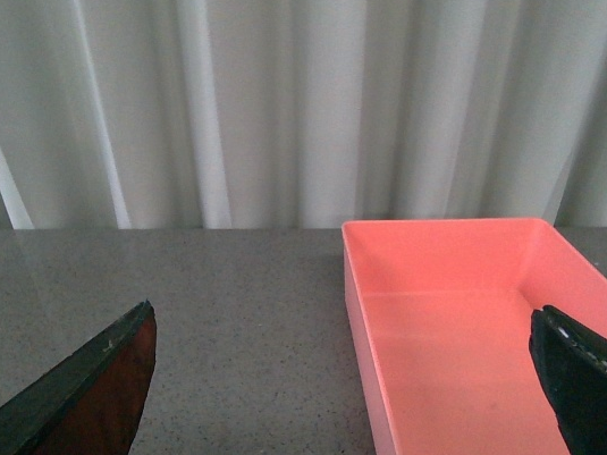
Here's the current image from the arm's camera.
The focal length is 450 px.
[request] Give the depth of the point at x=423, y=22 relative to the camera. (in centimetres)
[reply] around 57.2 centimetres
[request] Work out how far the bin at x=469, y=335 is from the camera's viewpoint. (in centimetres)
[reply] around 50.6 centimetres
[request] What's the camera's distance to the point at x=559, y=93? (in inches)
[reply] around 23.5 inches
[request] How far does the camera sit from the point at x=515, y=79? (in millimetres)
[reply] around 610 millimetres
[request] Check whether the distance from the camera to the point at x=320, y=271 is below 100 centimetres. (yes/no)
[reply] yes
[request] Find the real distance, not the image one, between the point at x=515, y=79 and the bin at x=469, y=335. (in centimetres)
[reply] around 35.4 centimetres
